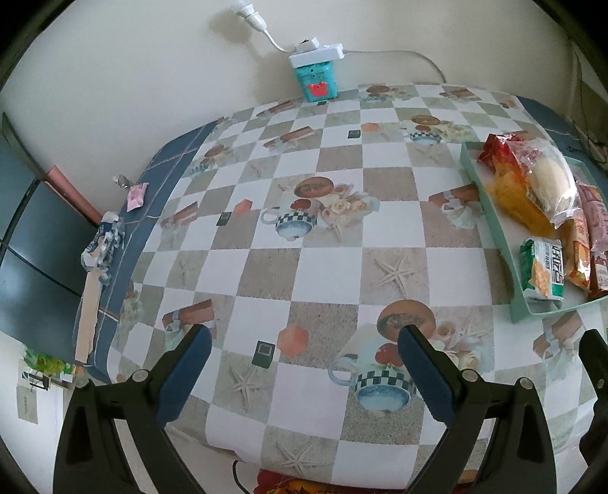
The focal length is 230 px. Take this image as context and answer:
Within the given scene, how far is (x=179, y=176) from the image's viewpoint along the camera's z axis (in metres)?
0.458

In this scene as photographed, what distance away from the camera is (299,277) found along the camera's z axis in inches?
9.49

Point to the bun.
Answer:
[547,182]

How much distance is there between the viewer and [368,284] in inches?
8.45

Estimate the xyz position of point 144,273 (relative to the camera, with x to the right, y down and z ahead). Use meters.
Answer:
(-0.272, 0.021, 0.333)

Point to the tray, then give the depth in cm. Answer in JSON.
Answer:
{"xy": [498, 235], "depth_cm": 17.4}

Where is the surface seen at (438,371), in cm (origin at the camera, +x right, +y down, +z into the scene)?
(4.9, 4.0, 6.8)

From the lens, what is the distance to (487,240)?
19.1 centimetres

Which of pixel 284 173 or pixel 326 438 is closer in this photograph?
pixel 326 438

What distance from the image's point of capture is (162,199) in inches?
17.04

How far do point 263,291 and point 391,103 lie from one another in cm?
42.3

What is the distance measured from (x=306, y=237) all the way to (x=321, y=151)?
16.4cm

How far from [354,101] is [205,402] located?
0.565 m

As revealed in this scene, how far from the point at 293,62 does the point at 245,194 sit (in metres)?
0.334

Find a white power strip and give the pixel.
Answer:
(317, 56)

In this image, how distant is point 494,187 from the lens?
0.173 meters

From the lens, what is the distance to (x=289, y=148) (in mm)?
364

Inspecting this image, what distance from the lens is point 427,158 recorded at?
267 millimetres

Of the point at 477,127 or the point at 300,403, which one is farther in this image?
the point at 477,127

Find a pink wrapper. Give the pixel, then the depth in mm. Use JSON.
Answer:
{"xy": [137, 195], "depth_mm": 449}

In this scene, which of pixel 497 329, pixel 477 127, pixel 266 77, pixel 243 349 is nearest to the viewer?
pixel 497 329
